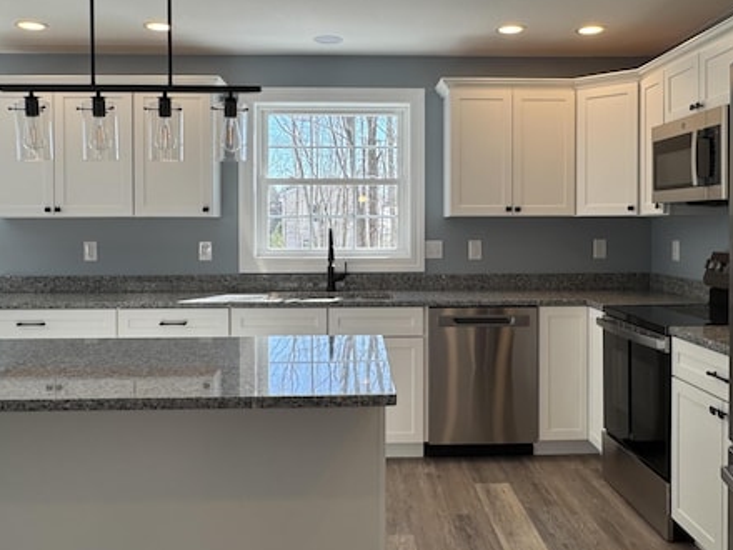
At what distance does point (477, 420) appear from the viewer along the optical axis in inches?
150

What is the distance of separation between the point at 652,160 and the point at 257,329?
2392 mm

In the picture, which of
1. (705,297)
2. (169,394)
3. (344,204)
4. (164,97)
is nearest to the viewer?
(169,394)

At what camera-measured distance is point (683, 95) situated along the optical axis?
3121 mm

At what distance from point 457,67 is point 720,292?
2.23m

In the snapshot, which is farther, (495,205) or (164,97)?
(495,205)

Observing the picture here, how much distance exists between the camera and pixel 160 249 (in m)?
4.31

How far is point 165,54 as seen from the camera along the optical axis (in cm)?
426

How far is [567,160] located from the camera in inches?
155

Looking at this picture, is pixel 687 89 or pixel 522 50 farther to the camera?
pixel 522 50

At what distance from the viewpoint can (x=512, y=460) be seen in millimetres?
3846

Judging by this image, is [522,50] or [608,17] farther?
[522,50]

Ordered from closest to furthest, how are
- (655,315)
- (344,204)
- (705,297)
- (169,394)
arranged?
(169,394)
(655,315)
(705,297)
(344,204)

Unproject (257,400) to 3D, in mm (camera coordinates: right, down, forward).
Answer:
(-270, 311, 1656)

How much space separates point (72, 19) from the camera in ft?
11.4

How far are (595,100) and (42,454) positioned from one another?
11.1ft

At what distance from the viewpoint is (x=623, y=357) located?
128 inches

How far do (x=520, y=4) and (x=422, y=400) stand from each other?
7.39 ft

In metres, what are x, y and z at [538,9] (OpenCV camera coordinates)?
(0.89, -1.37, 3.21)

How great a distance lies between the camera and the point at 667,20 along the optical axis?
3.40m

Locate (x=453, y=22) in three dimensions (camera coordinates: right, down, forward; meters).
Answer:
(0.48, -1.38, 3.43)

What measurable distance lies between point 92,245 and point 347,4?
2355 millimetres

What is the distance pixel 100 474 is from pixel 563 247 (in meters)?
3.29
